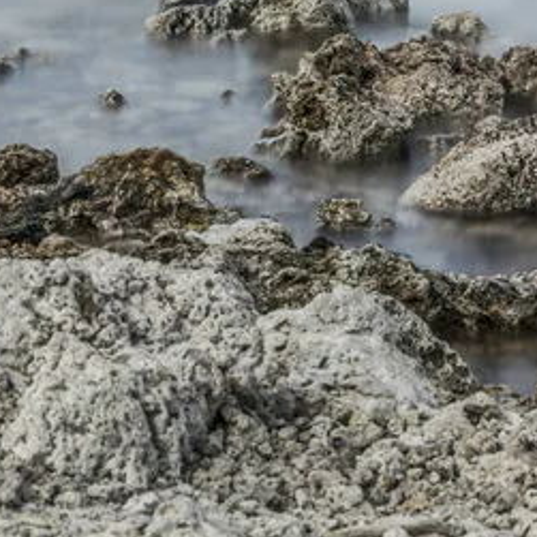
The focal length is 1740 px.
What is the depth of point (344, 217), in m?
11.094
